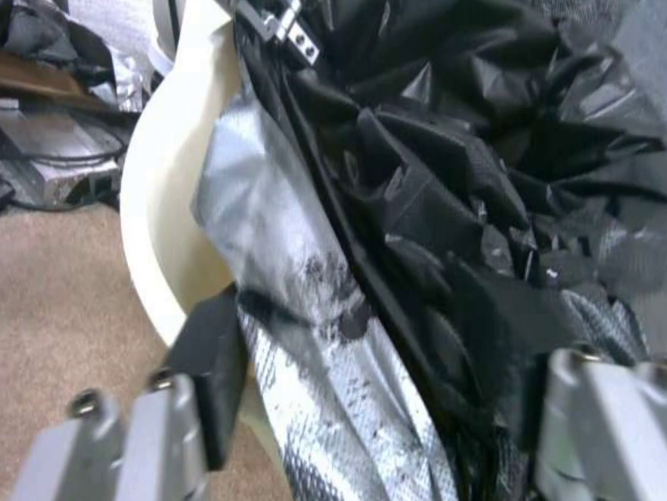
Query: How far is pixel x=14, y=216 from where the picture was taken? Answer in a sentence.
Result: Its depth is about 55.5cm.
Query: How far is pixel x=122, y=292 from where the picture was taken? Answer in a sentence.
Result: Its depth is about 56.3cm.
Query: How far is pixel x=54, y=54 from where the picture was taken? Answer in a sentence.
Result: Its depth is about 64.4cm.
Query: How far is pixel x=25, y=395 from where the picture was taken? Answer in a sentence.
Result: Its depth is about 40.9cm.
